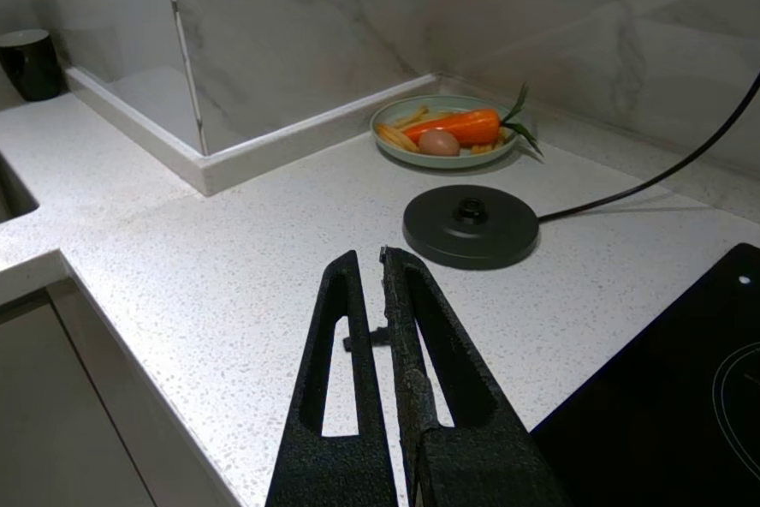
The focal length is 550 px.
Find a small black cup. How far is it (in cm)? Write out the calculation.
Position in the image: (23, 47)
Endpoints: (6, 73), (56, 56)
Size in pixels = sqrt((56 - 6)^2 + (73 - 56)^2) = 53 px
True size ≈ 8.9 cm
Depth = focal length * true size / size in pixels = 550 * 8.9 / 53 = 92.4 cm
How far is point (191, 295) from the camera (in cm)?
53.6
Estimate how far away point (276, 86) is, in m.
0.68
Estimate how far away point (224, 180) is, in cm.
68.1
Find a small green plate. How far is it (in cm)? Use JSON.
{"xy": [499, 152], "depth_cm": 67.8}
